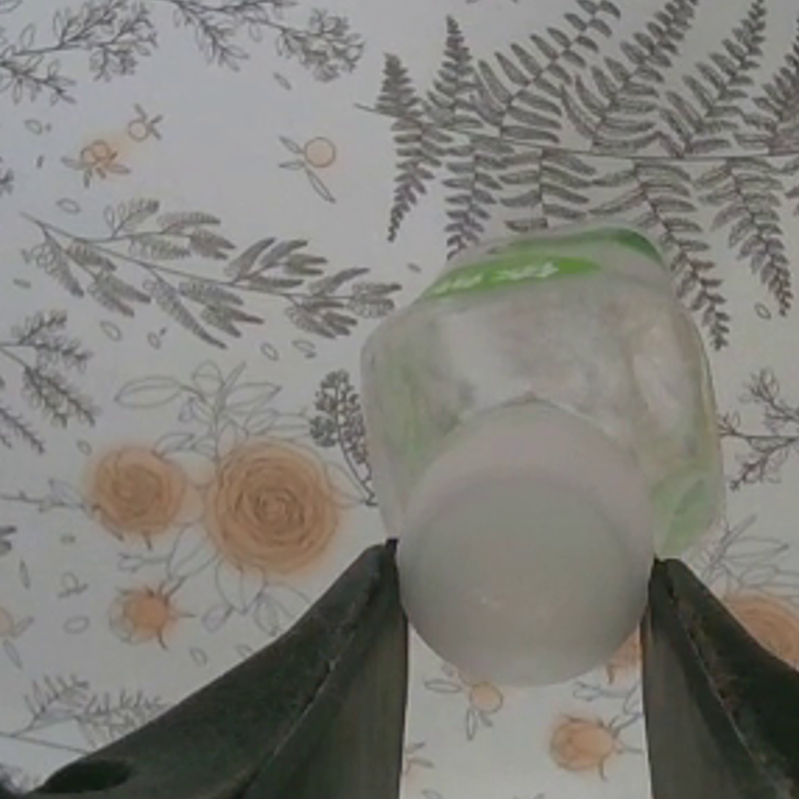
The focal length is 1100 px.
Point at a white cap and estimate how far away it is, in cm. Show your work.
Position in the image: (526, 546)
Opposite edges: (525, 403), (525, 683)
Size in the image = 683 - 403 = 280 px
Real size ≈ 3.5 cm
Depth = focal length × real size / size in the image = 1100 × 3.5 / 280 = 13.8 cm
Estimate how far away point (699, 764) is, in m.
0.096
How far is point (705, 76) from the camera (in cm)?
29.1
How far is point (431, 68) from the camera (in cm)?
29.7
